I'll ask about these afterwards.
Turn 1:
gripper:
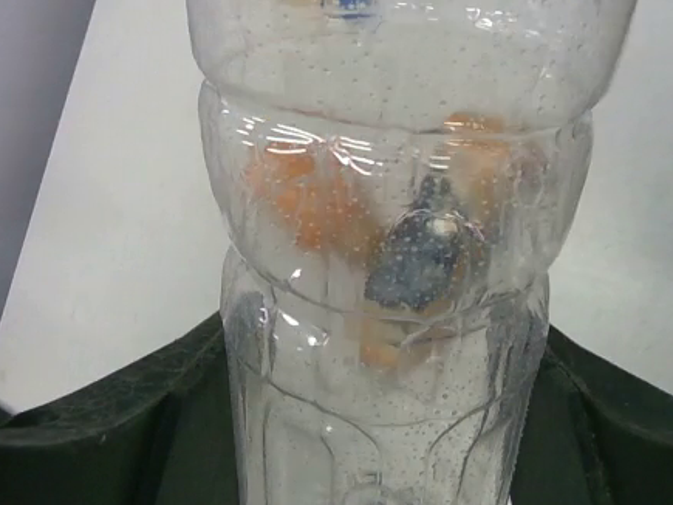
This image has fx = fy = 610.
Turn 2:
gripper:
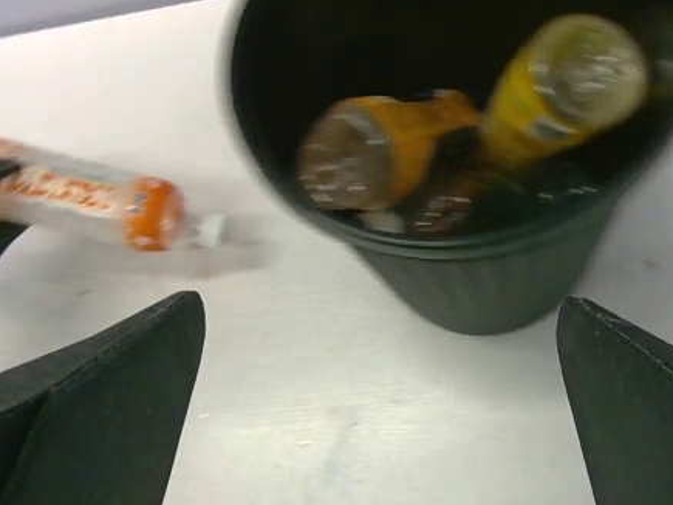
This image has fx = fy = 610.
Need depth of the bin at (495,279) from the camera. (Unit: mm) 307
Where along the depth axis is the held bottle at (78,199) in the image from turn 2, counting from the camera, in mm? 509
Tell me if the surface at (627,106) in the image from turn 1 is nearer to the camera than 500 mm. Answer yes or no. Yes
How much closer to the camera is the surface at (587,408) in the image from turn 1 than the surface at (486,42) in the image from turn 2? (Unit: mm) 354
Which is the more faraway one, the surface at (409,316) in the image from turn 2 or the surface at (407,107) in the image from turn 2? surface at (409,316) in the image from turn 2
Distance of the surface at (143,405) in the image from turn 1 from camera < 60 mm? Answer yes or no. No
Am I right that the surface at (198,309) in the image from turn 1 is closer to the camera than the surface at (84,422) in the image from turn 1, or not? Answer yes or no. No
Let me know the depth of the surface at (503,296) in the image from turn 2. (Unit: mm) 347
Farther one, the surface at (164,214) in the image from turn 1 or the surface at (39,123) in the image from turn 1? surface at (39,123) in the image from turn 1
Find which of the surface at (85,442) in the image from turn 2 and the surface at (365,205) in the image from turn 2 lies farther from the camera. surface at (365,205) in the image from turn 2
